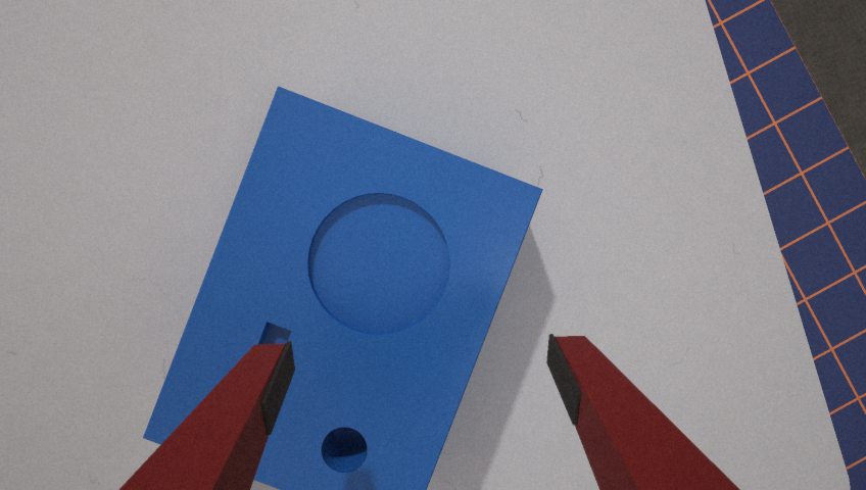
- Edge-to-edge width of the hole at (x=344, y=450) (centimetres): 1.5
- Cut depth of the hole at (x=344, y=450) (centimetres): 1.9
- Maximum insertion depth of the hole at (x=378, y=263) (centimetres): 0.3
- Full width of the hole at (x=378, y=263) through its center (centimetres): 4.6
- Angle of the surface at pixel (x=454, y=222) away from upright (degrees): 90
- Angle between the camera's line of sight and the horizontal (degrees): 89
